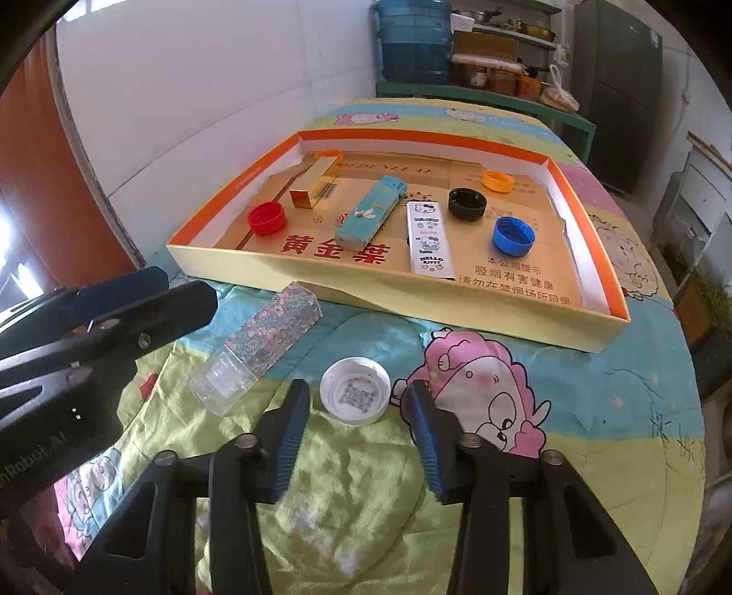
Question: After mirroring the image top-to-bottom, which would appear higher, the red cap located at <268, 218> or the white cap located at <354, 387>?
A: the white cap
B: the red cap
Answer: A

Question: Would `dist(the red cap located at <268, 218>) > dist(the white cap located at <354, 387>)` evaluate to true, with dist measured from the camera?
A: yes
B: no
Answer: A

